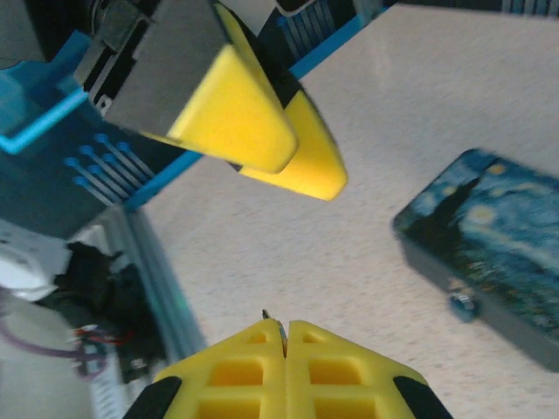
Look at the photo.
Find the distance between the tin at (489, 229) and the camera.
It's about 29.8 centimetres away.
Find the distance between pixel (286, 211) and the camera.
It's about 51.8 centimetres away.
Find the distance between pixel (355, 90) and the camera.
It's about 62.7 centimetres away.
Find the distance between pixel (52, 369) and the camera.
It's about 53.0 centimetres away.
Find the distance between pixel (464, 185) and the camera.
It's about 33.3 centimetres away.
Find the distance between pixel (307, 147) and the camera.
It's about 17.6 centimetres away.
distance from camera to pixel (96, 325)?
Depth: 44.3 centimetres.
